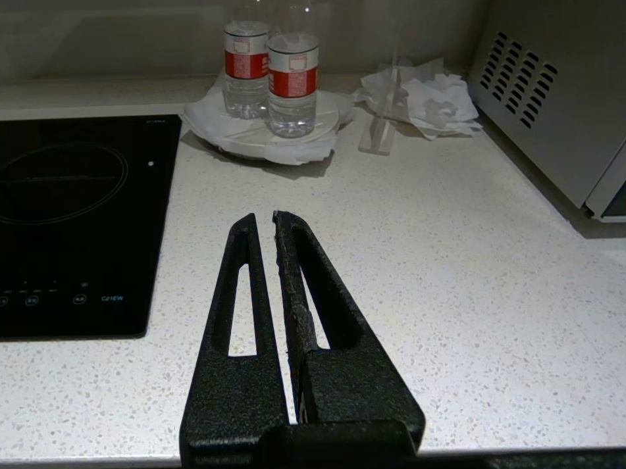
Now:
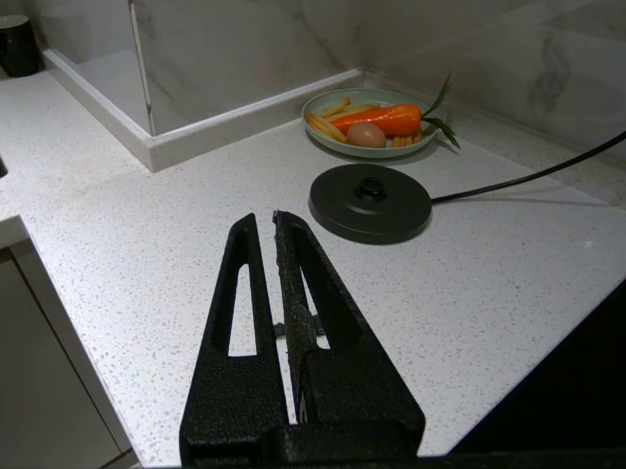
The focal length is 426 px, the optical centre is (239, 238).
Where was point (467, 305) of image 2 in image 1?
[191, 231]
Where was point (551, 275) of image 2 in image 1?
[257, 196]
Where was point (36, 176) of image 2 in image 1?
out of view
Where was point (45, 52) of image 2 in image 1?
out of view
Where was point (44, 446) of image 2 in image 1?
out of view
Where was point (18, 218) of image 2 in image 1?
out of view
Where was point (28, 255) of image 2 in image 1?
out of view
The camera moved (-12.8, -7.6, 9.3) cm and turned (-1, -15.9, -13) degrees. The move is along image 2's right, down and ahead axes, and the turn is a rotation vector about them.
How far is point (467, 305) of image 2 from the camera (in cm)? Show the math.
Match in image 1: (191, 231)
Lens distortion: small
With the camera's turn undone = (191, 231) rotated by (1, 15.9, 13) degrees = (313, 226)
Parallax in x = 313 - 467 = -154 px
Pixels from centre = 313 - 239 = 74 px
Depth = (focal length × move right - pixels from centre × move ahead) / parallax = (426 × (-12.8) - 74 × 9.3) / (-154) = (-5452.8 - 688.2) / (-154) = -6141 / (-154) = 39.9 cm
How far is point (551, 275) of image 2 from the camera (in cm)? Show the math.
Match in image 1: (257, 196)
Lens distortion: small
With the camera's turn undone = (257, 196) rotated by (1, 15.9, 13) degrees = (390, 205)
Parallax in x = 390 - 551 = -161 px
Pixels from centre = 390 - 239 = 151 px
Depth = (focal length × move right - pixels from centre × move ahead) / parallax = (426 × (-12.8) - 151 × 9.3) / (-161) = (-5452.8 - 1404.3) / (-161) = -6857.1 / (-161) = 42.6 cm
